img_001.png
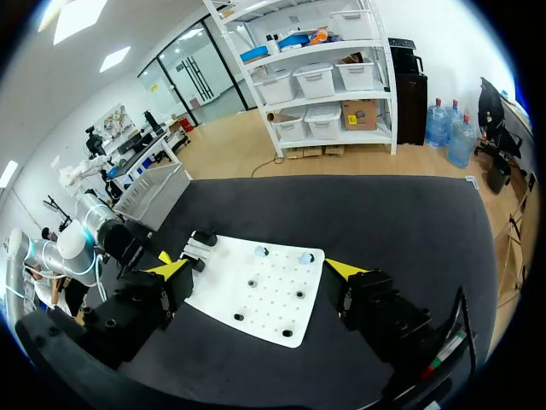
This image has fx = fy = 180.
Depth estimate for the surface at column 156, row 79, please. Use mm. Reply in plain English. About 3197 mm.
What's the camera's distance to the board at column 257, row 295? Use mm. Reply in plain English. About 254 mm from the camera.
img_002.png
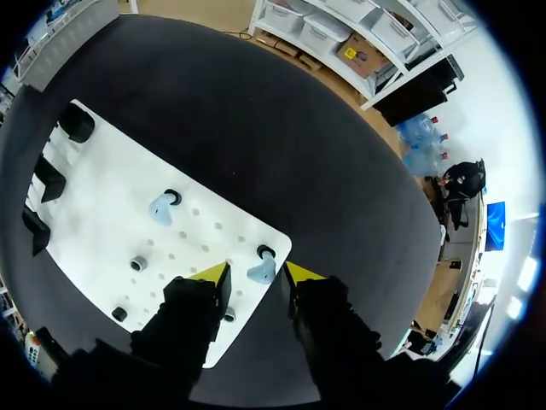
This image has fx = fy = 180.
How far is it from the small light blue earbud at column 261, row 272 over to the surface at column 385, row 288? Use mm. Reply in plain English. The distance is about 193 mm.
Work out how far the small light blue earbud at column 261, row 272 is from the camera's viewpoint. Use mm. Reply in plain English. Close to 102 mm.
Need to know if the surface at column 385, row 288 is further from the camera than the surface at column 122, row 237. yep
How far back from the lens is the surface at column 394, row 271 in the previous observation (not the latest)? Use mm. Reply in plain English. Approximately 196 mm.
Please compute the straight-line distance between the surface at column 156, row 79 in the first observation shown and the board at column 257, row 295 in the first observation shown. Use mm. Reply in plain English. 5046 mm or so.
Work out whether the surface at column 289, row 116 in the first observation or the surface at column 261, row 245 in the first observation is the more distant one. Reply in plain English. My answer is the surface at column 289, row 116 in the first observation.
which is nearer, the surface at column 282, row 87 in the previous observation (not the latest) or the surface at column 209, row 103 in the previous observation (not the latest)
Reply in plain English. It looks like the surface at column 282, row 87 in the previous observation (not the latest) is nearer.
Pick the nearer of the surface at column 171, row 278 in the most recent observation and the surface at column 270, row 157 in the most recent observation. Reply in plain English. Pretty sure it's the surface at column 171, row 278 in the most recent observation.
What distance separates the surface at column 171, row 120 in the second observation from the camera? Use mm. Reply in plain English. 134 mm, roughly.
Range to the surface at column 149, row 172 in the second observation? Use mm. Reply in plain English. I'd estimate 120 mm.
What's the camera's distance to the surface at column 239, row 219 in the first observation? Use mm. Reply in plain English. The camera is 390 mm from the surface at column 239, row 219 in the first observation.
